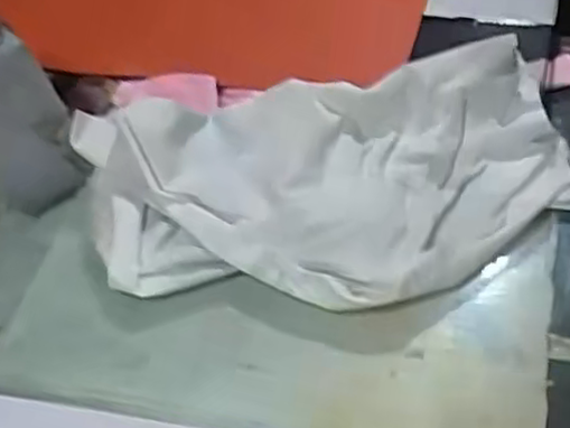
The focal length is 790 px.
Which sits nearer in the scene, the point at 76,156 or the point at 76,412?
the point at 76,412

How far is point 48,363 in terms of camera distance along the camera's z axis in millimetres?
444

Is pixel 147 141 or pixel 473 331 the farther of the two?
pixel 147 141

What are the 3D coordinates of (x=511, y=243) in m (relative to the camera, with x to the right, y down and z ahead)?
(0.126, 0.017, 0.427)

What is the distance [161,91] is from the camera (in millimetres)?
527

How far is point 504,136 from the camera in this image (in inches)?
18.32

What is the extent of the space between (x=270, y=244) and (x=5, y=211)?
0.194 meters

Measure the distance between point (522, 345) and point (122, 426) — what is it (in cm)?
20.2

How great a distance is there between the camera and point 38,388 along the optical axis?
1.424ft

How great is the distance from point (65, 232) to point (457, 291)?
9.64 inches

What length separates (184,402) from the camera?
16.11 inches

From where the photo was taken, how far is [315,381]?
406 millimetres

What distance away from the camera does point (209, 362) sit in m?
0.422

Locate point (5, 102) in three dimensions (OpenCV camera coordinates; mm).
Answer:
(-154, -63, 481)

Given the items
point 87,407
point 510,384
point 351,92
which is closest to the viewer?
point 510,384

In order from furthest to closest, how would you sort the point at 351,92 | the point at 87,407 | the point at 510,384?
the point at 351,92
the point at 87,407
the point at 510,384

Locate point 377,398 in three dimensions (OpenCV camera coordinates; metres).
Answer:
(0.047, 0.092, 0.393)

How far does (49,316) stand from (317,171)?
0.550 feet

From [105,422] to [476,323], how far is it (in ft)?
0.624

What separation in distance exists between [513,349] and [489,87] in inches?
6.69

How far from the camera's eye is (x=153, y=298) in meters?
0.453

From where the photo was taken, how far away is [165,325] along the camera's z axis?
44.2cm
